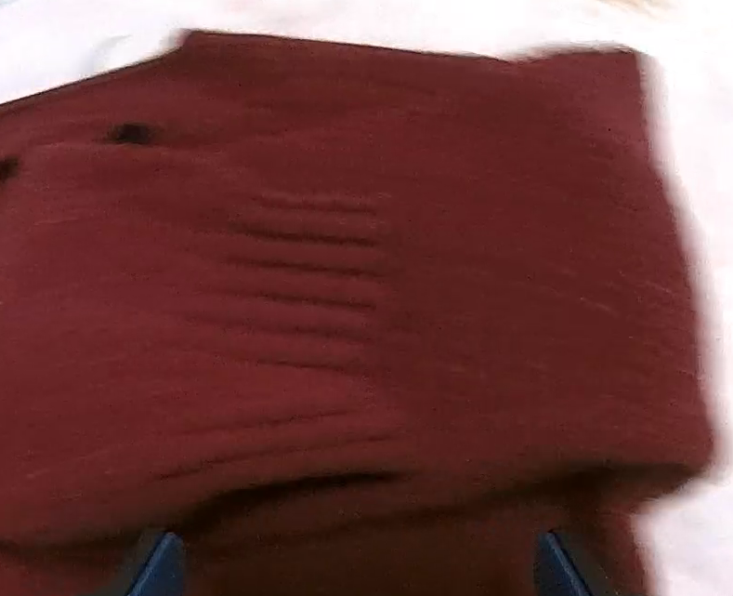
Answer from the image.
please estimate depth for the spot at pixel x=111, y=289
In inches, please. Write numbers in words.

eight inches

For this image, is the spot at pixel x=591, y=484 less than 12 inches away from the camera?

yes

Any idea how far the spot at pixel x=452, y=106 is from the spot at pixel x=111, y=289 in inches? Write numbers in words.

six inches

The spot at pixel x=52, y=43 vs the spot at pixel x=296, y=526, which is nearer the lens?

the spot at pixel x=296, y=526

